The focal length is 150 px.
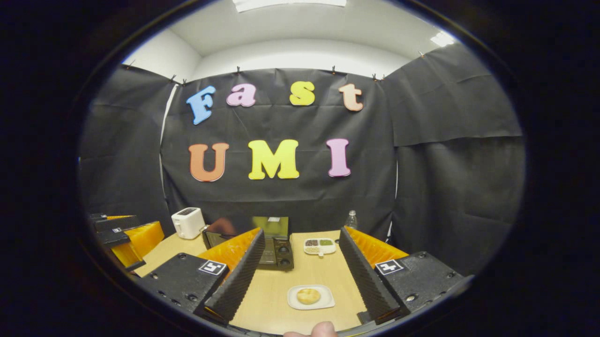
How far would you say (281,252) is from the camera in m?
0.466

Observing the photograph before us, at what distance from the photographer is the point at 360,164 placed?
1.090 meters

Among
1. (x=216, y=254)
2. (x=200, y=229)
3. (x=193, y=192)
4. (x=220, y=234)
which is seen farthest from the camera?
(x=193, y=192)

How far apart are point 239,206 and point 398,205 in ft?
3.914

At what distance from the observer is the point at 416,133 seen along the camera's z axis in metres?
0.806

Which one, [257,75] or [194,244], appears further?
[257,75]

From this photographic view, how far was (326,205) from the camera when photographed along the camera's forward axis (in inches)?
41.79

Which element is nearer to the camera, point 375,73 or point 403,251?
point 403,251

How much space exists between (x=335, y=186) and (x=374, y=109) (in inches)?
33.39

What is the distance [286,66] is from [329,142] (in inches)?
38.51

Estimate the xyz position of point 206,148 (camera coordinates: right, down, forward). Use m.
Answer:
(-0.698, -0.194, 0.941)

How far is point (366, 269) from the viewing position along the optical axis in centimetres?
6.9

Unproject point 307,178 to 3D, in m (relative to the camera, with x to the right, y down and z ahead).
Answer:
(0.040, 0.056, 1.084)

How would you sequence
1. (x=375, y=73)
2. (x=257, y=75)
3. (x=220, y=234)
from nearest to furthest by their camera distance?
1. (x=220, y=234)
2. (x=257, y=75)
3. (x=375, y=73)

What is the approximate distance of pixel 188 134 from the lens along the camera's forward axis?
2.815 ft

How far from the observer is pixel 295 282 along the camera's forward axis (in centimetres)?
42.6

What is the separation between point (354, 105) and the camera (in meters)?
1.141

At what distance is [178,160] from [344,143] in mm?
1266

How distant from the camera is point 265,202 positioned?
1049mm

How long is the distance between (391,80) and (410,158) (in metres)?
0.955

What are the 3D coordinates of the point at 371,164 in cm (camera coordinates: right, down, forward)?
(54.1, -6.3, 107.5)

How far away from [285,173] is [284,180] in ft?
0.177

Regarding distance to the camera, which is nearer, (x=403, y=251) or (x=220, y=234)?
(x=220, y=234)
